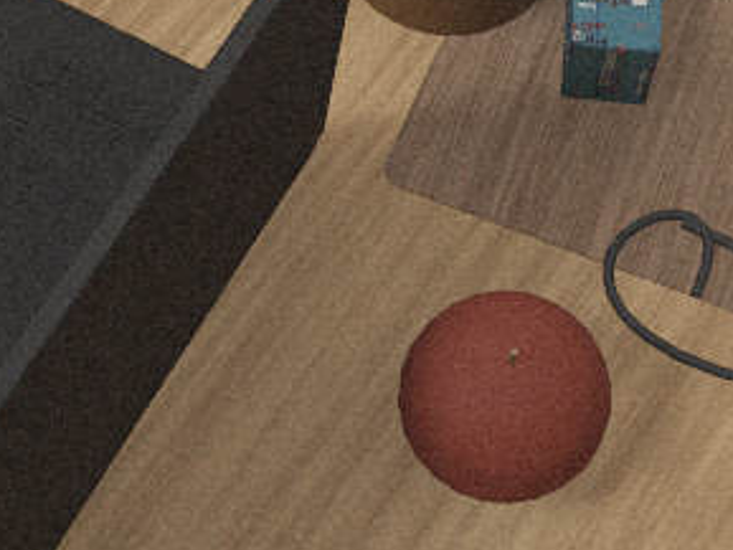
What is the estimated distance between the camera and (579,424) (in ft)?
1.79

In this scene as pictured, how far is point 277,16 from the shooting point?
0.46 meters

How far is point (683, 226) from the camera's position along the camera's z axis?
644mm

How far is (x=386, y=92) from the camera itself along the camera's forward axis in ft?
2.22

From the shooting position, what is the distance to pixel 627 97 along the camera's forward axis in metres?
0.67
